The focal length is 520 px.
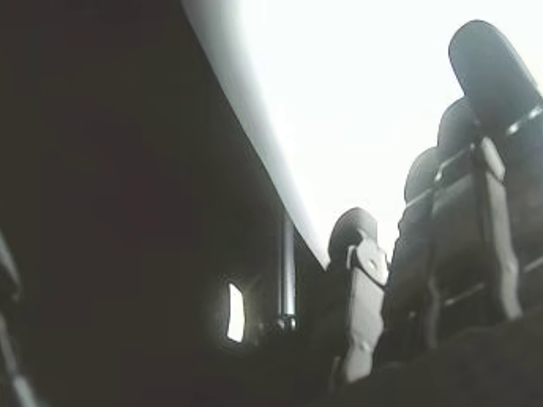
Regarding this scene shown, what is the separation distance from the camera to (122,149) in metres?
0.883

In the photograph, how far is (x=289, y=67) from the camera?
0.621 m

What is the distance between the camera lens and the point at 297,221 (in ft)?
2.549

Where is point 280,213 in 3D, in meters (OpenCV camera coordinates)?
(0.013, 0.016, 0.820)

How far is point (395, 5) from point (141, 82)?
1.586 feet

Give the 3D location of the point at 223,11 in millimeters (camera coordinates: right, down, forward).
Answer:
(-50, -216, 671)

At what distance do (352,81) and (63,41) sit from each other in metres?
0.478

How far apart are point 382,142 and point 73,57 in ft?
1.658

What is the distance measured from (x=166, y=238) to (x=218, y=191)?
0.118 m

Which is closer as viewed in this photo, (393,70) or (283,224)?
(393,70)

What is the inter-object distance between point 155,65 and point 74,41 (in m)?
0.109

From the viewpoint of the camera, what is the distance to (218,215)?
0.896m

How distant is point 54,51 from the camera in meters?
0.850

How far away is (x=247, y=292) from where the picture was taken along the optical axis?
72.1cm

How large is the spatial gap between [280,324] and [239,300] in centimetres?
6.8

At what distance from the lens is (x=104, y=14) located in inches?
32.87

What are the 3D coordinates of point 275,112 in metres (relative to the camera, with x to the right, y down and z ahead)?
(0.008, -0.110, 0.685)

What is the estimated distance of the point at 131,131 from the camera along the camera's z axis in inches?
34.48

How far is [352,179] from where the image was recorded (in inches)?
24.62
